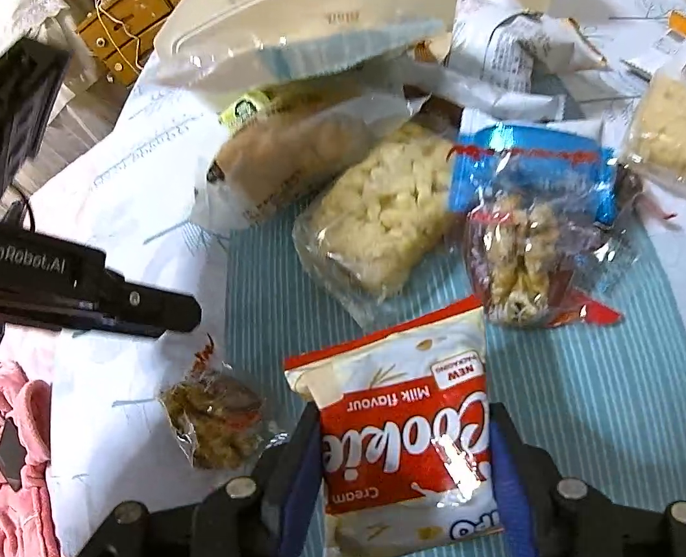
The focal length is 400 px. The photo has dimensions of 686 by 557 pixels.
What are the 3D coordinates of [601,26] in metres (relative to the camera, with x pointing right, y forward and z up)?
(0.198, 0.226, 0.216)

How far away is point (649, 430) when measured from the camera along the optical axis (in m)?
0.121

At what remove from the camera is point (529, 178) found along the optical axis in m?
0.141

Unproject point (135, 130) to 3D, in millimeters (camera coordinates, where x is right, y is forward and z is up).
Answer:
(-232, 376, 163)

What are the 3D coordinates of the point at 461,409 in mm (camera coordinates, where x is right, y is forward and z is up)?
(33, 104, -37)

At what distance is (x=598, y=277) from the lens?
0.511ft

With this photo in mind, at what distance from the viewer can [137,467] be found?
20.2 cm

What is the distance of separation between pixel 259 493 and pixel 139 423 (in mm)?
180

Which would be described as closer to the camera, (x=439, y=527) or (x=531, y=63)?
(x=439, y=527)

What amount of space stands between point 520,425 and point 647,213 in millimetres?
128

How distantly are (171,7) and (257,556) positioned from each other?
1.380 m

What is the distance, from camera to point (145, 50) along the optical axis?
106.4 centimetres

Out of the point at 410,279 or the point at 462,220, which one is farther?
the point at 410,279

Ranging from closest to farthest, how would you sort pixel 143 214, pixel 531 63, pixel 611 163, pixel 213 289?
pixel 611 163
pixel 531 63
pixel 213 289
pixel 143 214

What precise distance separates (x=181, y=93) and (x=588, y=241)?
0.400 metres

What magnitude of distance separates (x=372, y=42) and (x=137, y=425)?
0.799ft

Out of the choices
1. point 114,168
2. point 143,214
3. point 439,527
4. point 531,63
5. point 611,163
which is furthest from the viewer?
point 114,168

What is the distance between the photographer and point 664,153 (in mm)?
144

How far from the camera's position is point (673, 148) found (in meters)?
0.141

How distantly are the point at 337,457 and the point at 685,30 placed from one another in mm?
372

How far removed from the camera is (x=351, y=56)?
156 mm

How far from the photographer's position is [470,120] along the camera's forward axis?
166mm

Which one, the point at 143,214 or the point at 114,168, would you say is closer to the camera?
the point at 143,214
